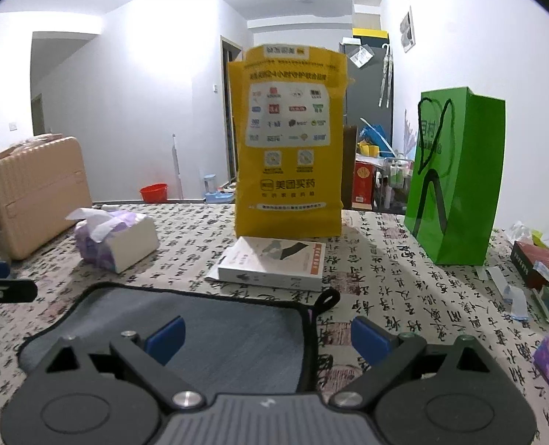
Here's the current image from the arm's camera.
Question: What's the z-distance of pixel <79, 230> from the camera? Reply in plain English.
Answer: It's about 38.2 centimeters away.

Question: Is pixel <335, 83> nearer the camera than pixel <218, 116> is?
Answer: yes

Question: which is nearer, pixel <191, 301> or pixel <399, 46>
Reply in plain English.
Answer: Going with pixel <191, 301>.

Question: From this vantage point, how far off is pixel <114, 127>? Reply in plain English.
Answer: Somewhere near 270.1 centimeters.

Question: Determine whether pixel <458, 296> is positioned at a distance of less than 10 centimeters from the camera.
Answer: no

